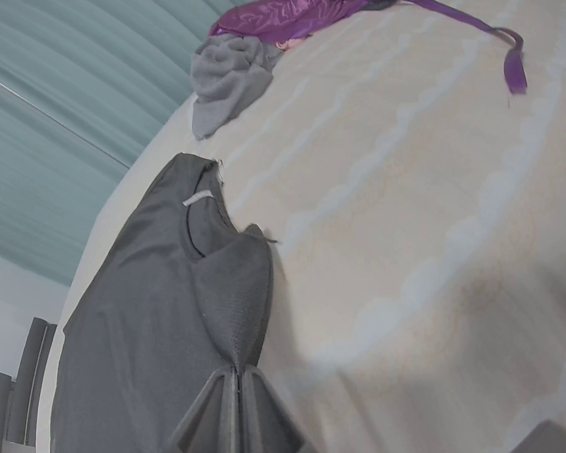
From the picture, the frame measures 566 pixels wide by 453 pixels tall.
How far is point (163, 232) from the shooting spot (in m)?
0.26

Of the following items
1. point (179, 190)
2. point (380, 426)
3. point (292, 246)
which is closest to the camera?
point (380, 426)

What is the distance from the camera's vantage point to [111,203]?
3.031ft

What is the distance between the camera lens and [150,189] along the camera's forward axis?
0.36 m

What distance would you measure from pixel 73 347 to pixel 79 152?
152.4 cm

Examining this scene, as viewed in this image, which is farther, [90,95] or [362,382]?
[90,95]

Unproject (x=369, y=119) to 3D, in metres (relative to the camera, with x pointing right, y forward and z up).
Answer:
(0.069, 0.166, 0.082)

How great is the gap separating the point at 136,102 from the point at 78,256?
157.5cm

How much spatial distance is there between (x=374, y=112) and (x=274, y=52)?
1.128ft

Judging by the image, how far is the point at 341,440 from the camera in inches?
2.78

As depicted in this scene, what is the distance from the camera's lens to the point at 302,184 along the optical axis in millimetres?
171

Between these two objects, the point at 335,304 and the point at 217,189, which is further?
the point at 217,189

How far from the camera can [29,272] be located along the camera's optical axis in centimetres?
135.4

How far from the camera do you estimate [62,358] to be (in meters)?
0.30

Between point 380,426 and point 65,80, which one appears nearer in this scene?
point 380,426

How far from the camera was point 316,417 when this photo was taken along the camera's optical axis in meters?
0.08

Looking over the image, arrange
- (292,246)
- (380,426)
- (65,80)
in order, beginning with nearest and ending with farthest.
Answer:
(380,426)
(292,246)
(65,80)

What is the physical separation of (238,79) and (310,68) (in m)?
0.11

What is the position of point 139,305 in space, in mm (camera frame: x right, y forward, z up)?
(-167, 215, -92)

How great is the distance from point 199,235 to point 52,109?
1.74 metres

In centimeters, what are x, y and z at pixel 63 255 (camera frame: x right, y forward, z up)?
(-209.5, 147.7, -22.2)

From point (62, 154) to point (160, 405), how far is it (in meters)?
1.86

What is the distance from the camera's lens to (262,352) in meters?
0.11
